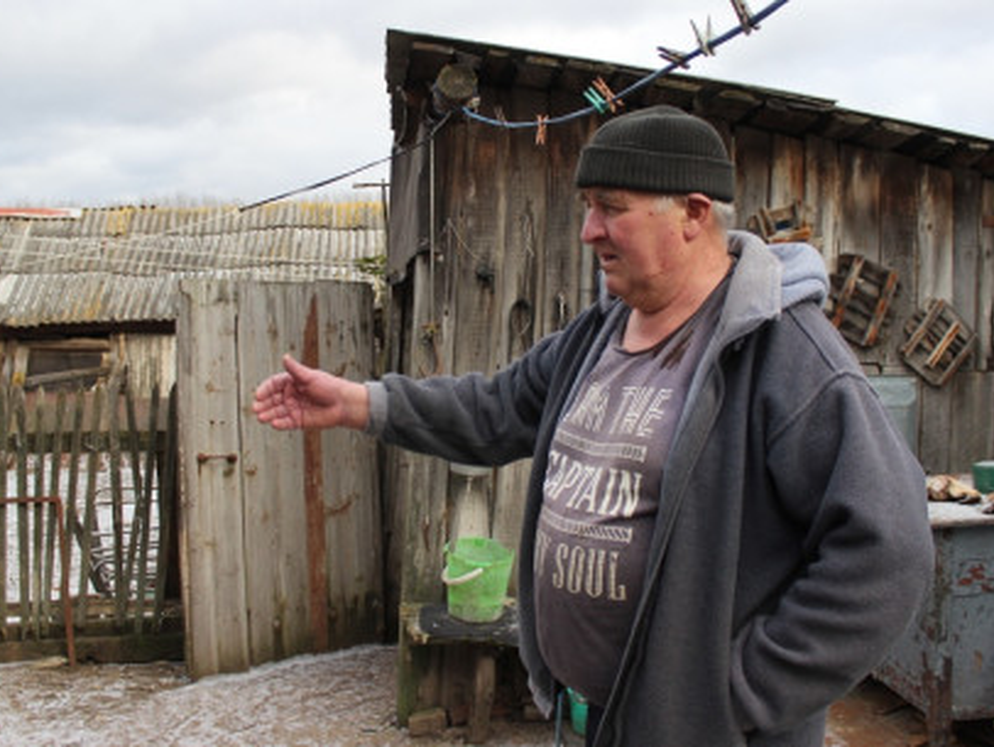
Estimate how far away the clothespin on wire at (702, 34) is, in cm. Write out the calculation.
Edges: (697, 21), (706, 57)
Physical size ≈ 14.5 cm
Size in pixels = sqrt((706 - 697)^2 + (57 - 21)^2) = 37 px
Focal length ≈ 950 px
Depth = focal length * physical size / size in pixels = 950 * 14.5 / 37 = 372.3 cm
